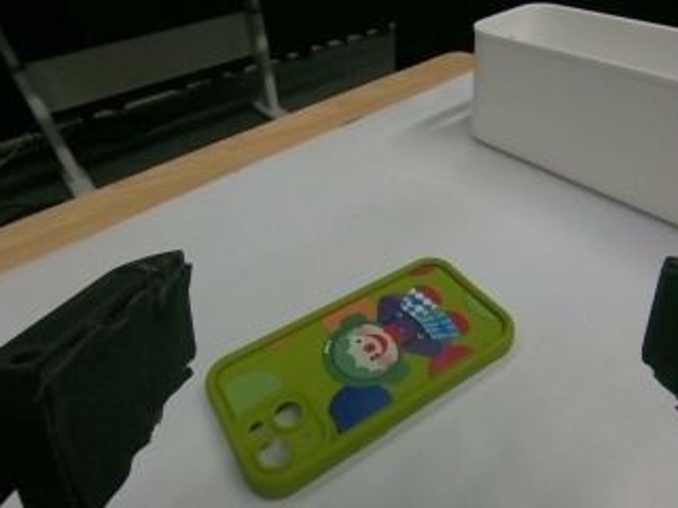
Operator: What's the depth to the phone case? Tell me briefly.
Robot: Close to 21.8 cm.
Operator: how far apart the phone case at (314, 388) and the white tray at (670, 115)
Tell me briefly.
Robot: ~26.0 cm
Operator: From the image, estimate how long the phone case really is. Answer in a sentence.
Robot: I'd guess 14.8 cm.
